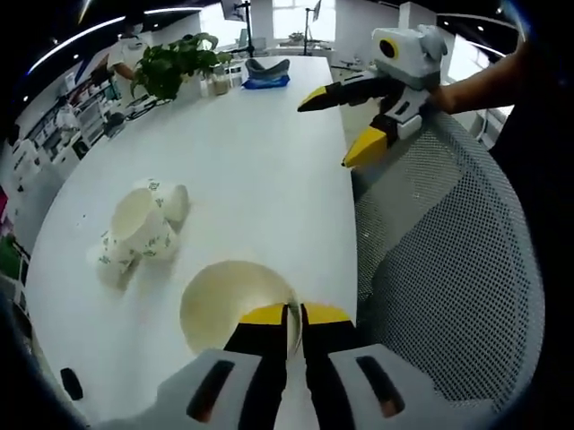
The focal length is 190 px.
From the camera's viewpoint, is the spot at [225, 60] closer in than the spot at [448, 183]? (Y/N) N
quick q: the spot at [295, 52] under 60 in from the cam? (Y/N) N
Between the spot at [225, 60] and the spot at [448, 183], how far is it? 31.1 in
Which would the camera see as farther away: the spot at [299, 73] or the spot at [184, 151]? the spot at [299, 73]
